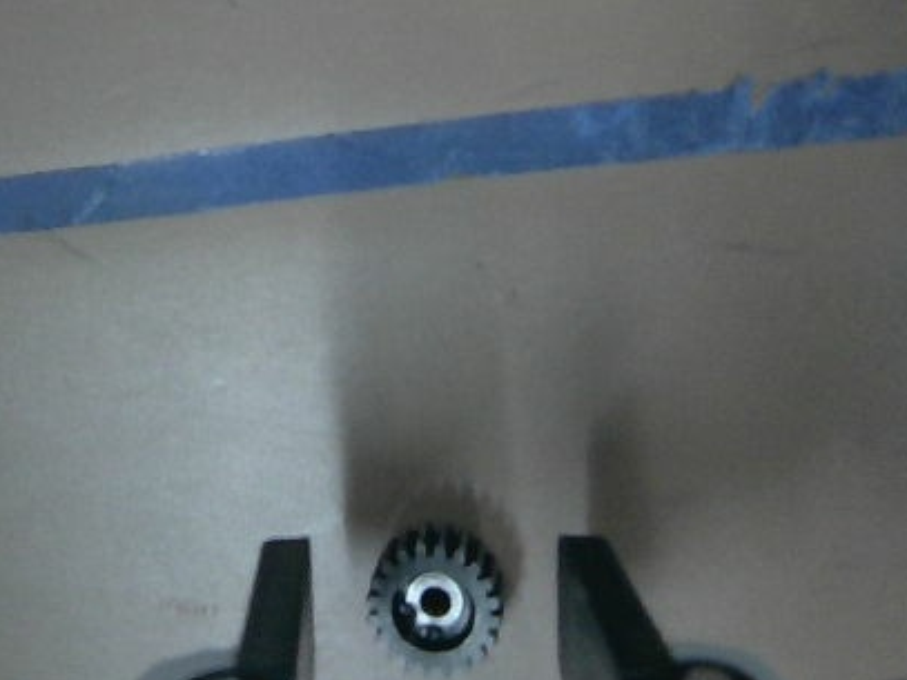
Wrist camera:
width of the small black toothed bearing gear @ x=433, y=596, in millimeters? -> My estimate is 21mm.
